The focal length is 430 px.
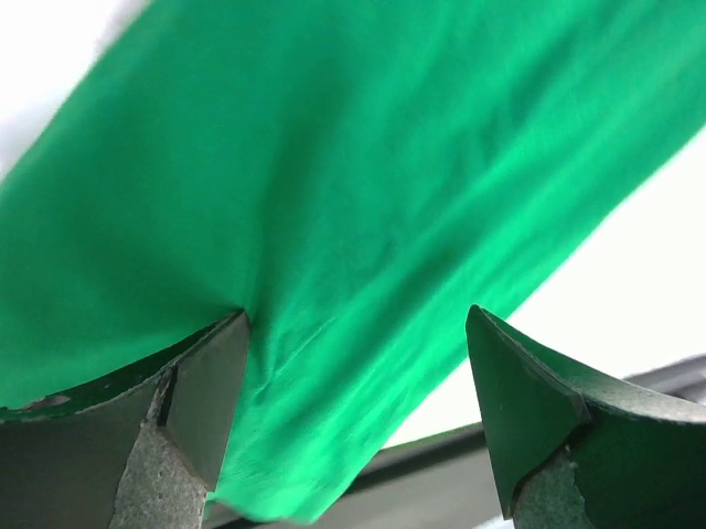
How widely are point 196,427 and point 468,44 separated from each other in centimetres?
13.8

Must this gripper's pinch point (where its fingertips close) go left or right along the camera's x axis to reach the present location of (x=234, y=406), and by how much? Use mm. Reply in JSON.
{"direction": "left", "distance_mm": 37}

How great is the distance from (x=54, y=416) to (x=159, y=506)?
36 mm

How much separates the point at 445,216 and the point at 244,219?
2.97 inches

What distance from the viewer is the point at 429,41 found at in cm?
13.2

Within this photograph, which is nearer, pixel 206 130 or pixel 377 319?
pixel 206 130

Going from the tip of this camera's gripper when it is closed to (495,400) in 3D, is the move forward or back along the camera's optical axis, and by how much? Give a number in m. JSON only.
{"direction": "back", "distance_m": 0.034}

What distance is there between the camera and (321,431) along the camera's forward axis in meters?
0.194

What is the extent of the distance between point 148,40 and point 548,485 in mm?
131

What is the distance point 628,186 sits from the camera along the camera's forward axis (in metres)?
0.216

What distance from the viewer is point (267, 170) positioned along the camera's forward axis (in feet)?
0.429

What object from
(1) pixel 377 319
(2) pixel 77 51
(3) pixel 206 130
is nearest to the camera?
(2) pixel 77 51

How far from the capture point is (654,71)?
18.4cm

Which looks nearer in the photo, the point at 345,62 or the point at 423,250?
the point at 345,62

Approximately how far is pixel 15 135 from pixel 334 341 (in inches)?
4.63

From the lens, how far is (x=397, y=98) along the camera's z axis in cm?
13.7

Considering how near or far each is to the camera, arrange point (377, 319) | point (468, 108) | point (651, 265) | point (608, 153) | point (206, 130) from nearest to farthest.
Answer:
point (206, 130), point (468, 108), point (377, 319), point (608, 153), point (651, 265)

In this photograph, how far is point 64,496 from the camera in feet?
0.200

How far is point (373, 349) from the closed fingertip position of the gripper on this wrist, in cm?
3.7

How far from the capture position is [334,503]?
0.247 metres

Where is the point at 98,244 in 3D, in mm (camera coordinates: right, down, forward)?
(-72, -6, 119)

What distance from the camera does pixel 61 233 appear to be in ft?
0.371

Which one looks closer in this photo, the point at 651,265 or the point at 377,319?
the point at 377,319

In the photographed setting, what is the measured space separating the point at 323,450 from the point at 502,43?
0.184 meters

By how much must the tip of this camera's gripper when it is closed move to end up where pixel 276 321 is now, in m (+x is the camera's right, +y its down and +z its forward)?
(-0.027, 0.001, 0.003)

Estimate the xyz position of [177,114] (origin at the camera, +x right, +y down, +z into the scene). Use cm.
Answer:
(-4.8, -4.0, 11.2)

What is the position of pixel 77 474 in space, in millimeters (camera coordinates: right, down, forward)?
(-40, 30, 61)
